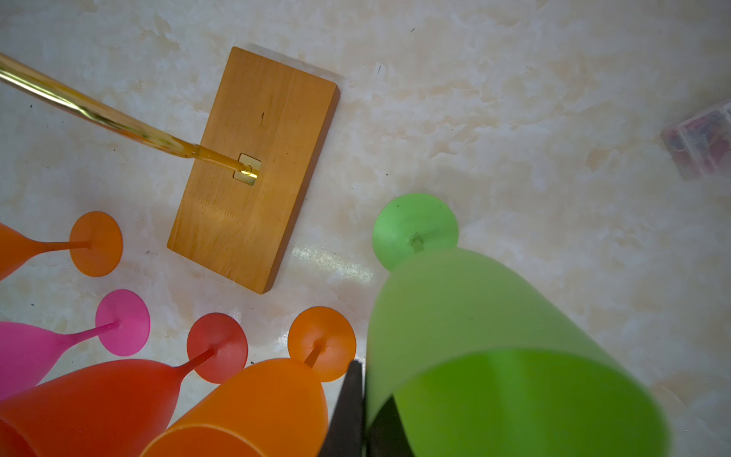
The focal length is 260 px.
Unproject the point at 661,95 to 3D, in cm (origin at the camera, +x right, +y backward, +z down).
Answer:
(26.9, -23.1, -11.4)

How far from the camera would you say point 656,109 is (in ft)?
0.759

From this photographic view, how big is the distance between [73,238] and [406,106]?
1.398 ft

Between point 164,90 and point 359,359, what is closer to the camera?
point 359,359

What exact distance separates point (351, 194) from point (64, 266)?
1.225ft

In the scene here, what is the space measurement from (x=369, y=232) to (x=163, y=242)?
24.5 cm

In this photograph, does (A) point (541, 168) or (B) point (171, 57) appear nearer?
(A) point (541, 168)

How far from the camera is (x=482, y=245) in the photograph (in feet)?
0.827

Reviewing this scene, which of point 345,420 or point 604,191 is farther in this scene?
point 604,191

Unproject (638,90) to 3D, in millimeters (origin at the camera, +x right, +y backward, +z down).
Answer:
(251, -233, -120)

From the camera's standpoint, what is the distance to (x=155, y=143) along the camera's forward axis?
0.437 ft

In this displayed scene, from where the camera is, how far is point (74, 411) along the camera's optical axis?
0.472 feet

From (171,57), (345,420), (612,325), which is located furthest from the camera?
(171,57)

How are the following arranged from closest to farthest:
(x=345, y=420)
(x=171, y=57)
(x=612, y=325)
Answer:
(x=345, y=420), (x=612, y=325), (x=171, y=57)

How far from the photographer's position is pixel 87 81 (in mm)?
314

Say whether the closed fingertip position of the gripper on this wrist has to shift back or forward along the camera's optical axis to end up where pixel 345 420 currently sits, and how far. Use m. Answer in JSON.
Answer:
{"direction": "back", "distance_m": 0.028}

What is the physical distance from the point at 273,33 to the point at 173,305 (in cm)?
31.1

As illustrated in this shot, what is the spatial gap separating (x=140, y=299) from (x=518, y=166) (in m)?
0.441

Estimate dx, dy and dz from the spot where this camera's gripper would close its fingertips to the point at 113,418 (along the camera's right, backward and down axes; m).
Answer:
(-0.152, -0.061, 0.057)

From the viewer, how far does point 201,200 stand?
0.884 feet

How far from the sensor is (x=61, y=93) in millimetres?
106

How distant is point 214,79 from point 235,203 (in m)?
0.142

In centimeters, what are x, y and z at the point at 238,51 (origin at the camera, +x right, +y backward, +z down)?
(-12.9, -26.3, -17.3)

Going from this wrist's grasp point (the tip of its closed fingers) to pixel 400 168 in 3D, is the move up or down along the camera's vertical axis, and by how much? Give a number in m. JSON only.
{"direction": "up", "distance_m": 0.109}

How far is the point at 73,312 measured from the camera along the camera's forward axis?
318 mm

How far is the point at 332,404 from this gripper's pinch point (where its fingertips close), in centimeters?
22.1

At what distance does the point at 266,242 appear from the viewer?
10.24 inches
